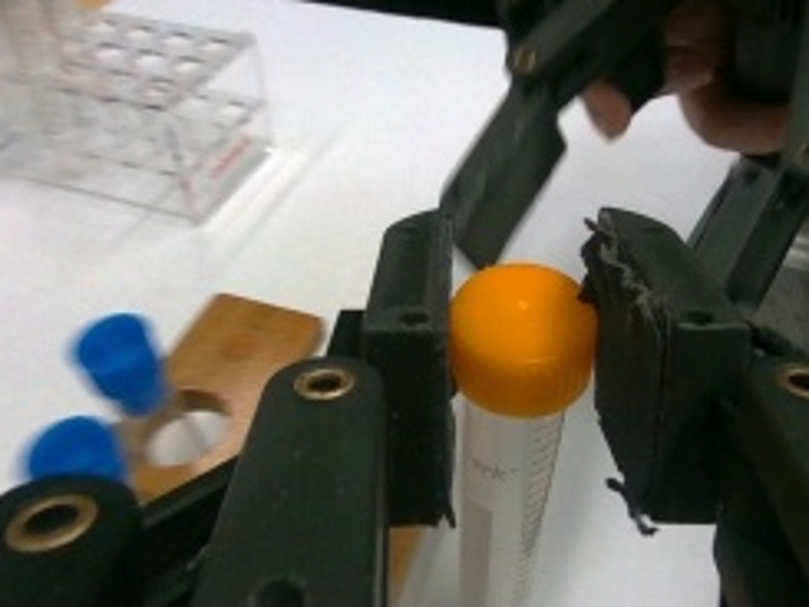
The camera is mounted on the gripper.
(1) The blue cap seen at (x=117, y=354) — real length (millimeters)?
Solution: 22
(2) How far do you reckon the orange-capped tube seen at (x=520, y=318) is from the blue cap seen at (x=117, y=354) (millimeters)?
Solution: 98
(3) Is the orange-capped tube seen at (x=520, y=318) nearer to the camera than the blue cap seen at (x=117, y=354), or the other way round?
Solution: orange-capped tube
